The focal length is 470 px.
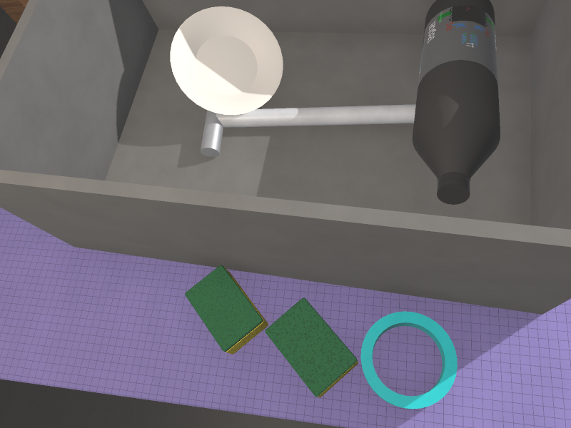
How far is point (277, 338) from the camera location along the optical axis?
52.5 cm

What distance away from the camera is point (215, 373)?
0.56 m

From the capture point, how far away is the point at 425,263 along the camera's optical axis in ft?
1.40

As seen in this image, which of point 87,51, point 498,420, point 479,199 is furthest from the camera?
point 87,51

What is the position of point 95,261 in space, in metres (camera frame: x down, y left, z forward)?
(0.065, 0.259, 0.642)

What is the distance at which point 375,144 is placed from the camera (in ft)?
2.08

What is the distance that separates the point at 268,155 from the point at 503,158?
0.31 meters

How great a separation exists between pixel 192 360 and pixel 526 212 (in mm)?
440

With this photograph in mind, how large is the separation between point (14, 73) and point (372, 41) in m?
0.47

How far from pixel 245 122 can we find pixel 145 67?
0.22 m

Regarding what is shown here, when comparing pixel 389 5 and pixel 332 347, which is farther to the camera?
pixel 389 5

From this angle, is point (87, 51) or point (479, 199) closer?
point (479, 199)

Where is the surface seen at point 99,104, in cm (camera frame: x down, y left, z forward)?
(-15.3, 26.0, 65.6)

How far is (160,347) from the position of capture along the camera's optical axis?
0.58 metres

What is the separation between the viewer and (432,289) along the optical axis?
507mm

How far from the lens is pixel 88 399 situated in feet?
4.80

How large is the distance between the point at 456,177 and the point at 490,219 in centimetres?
15.4

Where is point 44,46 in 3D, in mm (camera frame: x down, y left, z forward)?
(-196, 281, 547)

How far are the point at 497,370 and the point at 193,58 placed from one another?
0.55 m

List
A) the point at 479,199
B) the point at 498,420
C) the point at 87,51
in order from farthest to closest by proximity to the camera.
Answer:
the point at 87,51 → the point at 479,199 → the point at 498,420

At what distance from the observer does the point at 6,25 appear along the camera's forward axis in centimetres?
220.1

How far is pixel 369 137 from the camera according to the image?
638 millimetres

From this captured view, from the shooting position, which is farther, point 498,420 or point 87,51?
point 87,51
